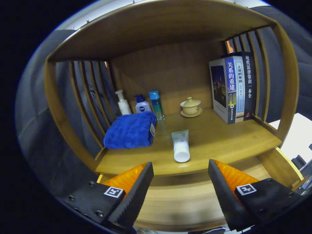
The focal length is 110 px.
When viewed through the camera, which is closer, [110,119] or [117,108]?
[110,119]

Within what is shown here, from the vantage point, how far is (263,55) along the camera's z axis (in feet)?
0.533

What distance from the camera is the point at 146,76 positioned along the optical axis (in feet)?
1.617

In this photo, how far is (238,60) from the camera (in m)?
0.237

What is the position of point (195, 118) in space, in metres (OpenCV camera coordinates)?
(0.162, 0.006, 0.448)

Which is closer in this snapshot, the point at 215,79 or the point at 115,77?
the point at 215,79

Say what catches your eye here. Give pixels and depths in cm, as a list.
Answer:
- wooden countertop (219, 141): 27.8 cm
- saucer (196, 115): 44.4 cm
- white tube (181, 147): 25.9 cm
- folded blue towel (131, 130): 37.2 cm

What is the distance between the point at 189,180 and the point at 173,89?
431mm

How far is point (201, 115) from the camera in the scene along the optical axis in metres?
0.464

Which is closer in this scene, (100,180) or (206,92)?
(100,180)

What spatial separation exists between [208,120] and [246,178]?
14.15 inches

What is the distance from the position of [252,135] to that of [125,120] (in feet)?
1.495

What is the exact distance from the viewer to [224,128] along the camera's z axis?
327 millimetres

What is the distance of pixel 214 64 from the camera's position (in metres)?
0.340

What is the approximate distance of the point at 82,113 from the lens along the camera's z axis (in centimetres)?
31.4

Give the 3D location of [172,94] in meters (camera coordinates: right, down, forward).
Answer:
(0.075, -0.122, 0.517)

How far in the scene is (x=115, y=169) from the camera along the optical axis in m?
0.287

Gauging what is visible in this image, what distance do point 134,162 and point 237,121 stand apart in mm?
370
